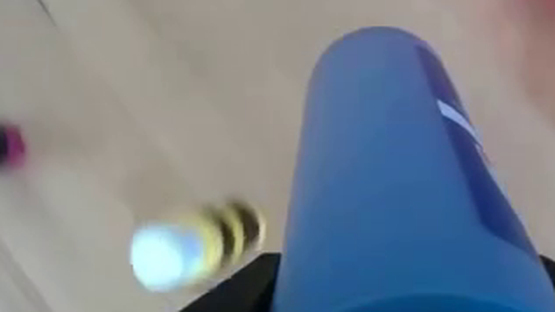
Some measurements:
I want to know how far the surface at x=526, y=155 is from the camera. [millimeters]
I'd say 303 millimeters.
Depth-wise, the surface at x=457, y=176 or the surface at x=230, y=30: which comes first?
Going with the surface at x=457, y=176.
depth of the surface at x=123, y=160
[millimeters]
Estimated at 390 millimeters.
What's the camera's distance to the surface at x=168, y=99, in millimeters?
377 millimeters.
